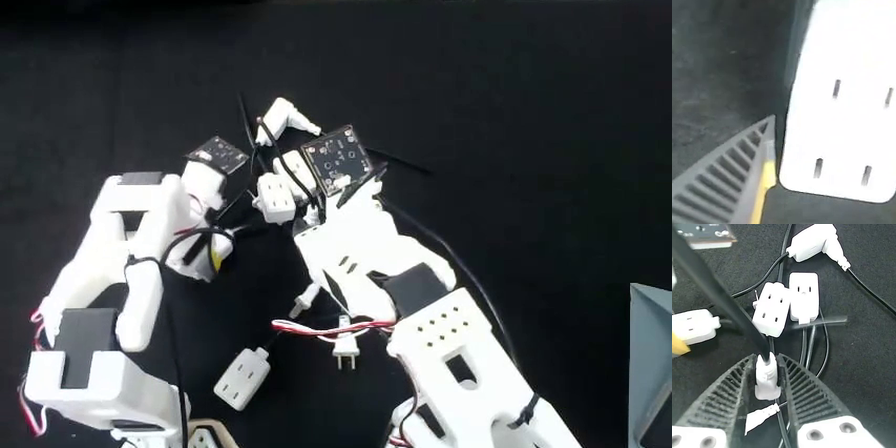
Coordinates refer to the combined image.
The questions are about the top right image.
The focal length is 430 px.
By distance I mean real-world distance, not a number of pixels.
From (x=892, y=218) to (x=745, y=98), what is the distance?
0.200ft

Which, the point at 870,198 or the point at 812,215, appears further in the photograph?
the point at 812,215

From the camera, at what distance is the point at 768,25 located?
0.11 metres

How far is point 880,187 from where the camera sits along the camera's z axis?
107 millimetres

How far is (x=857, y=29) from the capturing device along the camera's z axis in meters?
0.09

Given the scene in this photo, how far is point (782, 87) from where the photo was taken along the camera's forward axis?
117mm

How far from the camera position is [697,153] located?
129mm

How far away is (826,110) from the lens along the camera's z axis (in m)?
0.10

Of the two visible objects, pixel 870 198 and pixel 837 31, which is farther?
pixel 870 198

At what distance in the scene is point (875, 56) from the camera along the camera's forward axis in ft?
0.29

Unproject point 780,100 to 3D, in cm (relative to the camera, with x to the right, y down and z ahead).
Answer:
(-0.1, -0.3, 11.8)

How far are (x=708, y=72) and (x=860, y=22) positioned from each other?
0.05m

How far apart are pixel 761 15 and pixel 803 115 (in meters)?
0.03

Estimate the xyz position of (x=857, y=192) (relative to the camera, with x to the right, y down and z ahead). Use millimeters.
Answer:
(18, 20, 108)

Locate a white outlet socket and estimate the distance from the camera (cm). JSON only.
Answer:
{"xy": [861, 97], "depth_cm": 9.3}

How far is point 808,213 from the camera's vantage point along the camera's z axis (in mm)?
139

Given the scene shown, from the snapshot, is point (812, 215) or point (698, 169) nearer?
point (698, 169)
